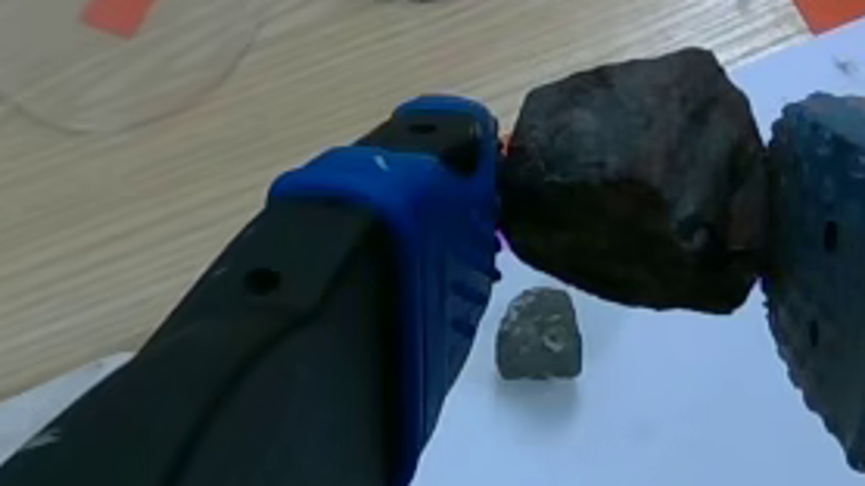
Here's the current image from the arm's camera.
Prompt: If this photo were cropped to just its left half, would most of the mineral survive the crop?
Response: no

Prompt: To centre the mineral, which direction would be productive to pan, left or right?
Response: right

